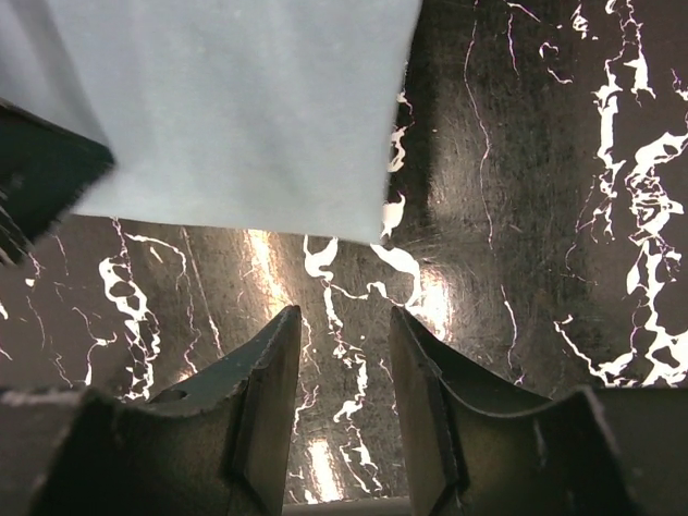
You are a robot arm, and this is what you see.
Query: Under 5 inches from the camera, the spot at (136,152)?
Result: No
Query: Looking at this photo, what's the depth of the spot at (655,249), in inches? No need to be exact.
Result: Roughly 9 inches from the viewpoint.
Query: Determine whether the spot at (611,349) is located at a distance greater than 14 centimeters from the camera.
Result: Yes
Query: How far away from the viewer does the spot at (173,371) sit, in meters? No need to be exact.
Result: Roughly 0.28 meters from the viewpoint.
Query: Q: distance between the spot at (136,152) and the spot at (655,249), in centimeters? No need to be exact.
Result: It comes to 28 centimeters.
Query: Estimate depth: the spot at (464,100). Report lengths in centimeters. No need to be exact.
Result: Depth: 21 centimeters.
